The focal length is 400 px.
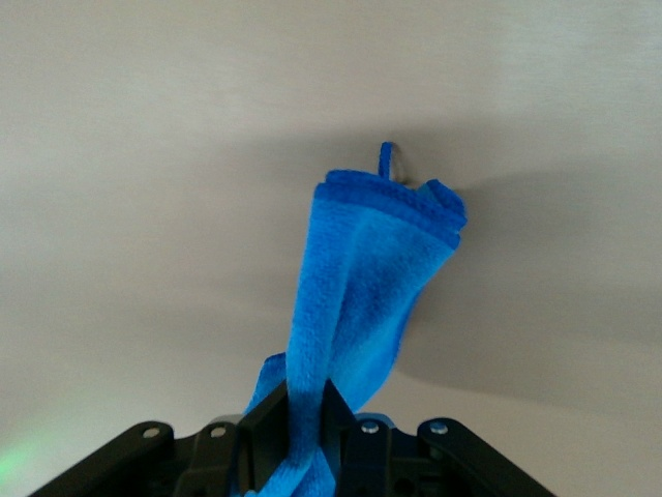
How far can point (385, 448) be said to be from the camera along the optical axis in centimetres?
10.3

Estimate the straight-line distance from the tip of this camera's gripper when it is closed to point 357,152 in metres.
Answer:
0.14

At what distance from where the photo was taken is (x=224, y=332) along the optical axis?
1.065 feet

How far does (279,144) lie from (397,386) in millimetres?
183

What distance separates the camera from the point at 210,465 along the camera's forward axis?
0.10m

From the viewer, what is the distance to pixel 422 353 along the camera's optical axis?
0.881 feet

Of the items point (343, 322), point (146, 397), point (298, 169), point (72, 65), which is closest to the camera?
point (343, 322)

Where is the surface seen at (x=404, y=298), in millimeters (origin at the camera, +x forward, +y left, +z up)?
(173, -31, -21)

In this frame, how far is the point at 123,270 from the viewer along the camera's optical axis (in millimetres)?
349

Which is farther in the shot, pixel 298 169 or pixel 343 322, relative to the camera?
pixel 298 169

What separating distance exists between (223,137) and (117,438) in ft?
0.65

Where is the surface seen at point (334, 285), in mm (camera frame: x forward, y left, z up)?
(145, 0, -13)

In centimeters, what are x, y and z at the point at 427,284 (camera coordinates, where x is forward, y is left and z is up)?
(24.8, -5.8, -2.1)

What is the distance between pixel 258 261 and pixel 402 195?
157 mm

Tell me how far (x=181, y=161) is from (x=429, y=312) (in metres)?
0.20

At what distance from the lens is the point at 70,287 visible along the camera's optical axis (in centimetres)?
38.6

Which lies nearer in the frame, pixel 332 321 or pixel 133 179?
pixel 332 321

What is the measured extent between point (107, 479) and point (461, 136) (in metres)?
0.21

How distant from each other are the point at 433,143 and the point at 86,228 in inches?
11.94

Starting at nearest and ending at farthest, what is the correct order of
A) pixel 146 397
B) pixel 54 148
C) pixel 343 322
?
pixel 343 322 < pixel 54 148 < pixel 146 397

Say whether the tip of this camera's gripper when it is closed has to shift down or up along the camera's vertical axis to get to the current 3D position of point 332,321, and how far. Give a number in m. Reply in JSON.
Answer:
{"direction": "up", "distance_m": 0.034}

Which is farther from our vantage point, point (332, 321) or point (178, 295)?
point (178, 295)

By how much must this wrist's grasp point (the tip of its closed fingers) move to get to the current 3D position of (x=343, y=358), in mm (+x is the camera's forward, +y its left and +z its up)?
(3, -15, 15)

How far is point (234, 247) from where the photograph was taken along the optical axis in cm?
29.0

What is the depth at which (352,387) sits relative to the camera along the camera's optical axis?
0.18 metres

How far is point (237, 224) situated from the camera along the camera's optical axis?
282mm

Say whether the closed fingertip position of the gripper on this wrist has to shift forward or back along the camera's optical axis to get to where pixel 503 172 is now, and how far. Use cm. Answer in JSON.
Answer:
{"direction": "forward", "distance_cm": 5.0}
